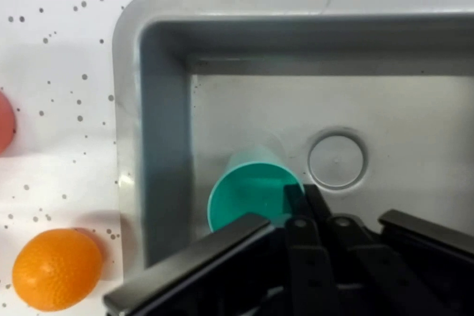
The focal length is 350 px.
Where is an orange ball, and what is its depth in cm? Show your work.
Position in the image: (57, 268)
Edge pixels: (29, 241), (84, 297)
Size in the image = sqrt((84 - 29)**2 + (297 - 241)**2) = 78 px
Real size ~ 4.0 cm
Distance = focal length * real size / size in the image = 350 * 4.0 / 78 = 17.9 cm
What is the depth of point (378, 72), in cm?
22.7
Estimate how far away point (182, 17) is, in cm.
17.4
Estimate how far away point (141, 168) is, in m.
0.190
